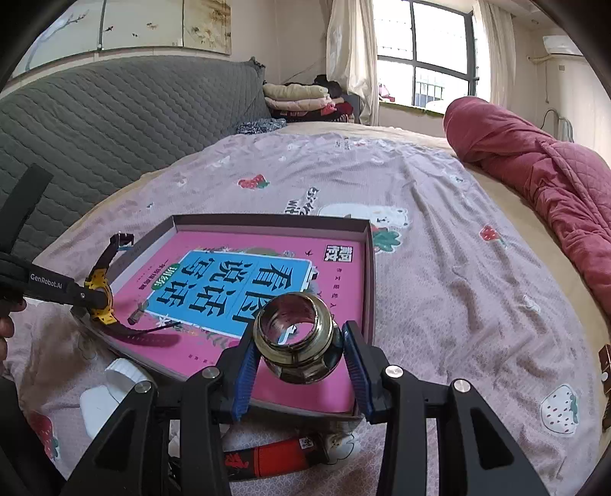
- depth order the point at <139, 185> vs the point at <257, 234> - farther: The point at <139, 185>.
- Euclidean the point at <246, 281>–the point at <294, 253>: 68 mm.
- the point at <321, 330> z-depth: 96 mm.
- the point at <452, 152> distance to camera: 819 mm.
- depth reading for the point at <294, 253>: 274 mm.
- lens-to-point at <246, 281> distance: 237 mm.
- the point at <289, 215> distance from lens: 294 mm.
- the point at <139, 185> to the point at <289, 215> dist: 594 mm.
